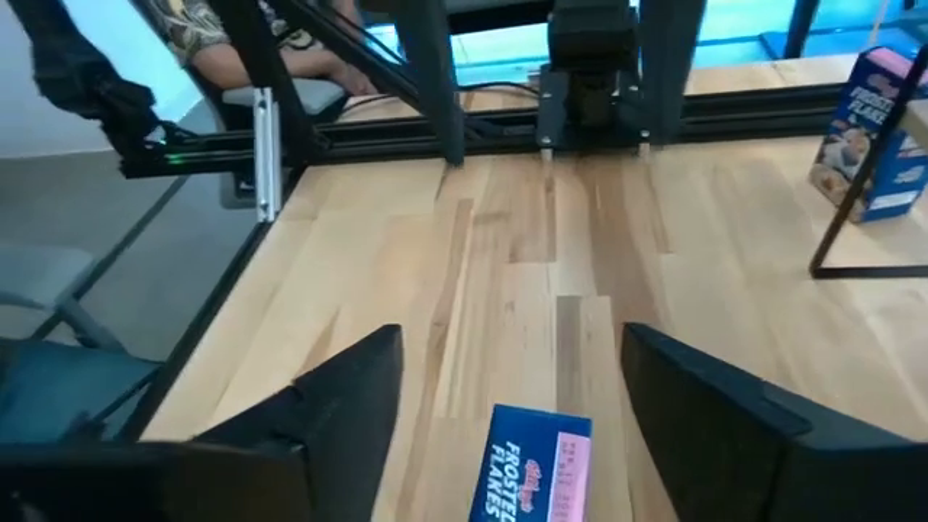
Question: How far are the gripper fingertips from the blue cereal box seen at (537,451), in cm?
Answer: roughly 9.8 centimetres

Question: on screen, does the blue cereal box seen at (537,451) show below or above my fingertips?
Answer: below

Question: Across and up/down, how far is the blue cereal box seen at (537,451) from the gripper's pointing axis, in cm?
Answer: 1.5 centimetres right, then 8.1 centimetres down

